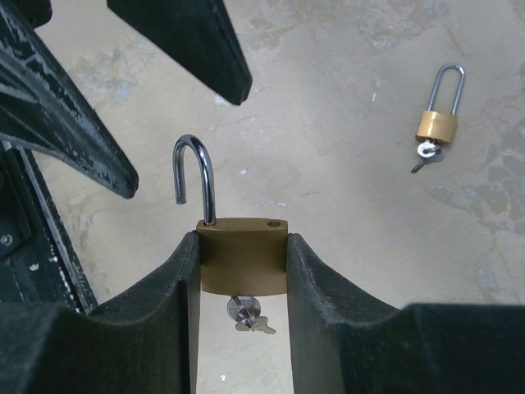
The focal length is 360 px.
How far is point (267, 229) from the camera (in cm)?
13.9
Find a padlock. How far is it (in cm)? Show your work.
Pixel: (438, 122)
Edge pixels: (430, 100), (457, 107)
Span in pixels = √((457 − 430)² + (107 − 100)²) = 28 px
Real span ≈ 2.5 cm
Distance = focal length × real span / span in pixels = 360 × 2.5 / 28 = 32.1 cm
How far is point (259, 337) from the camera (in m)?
0.355
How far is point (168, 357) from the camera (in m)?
0.073
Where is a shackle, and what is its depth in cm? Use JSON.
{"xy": [189, 139], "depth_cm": 14.2}
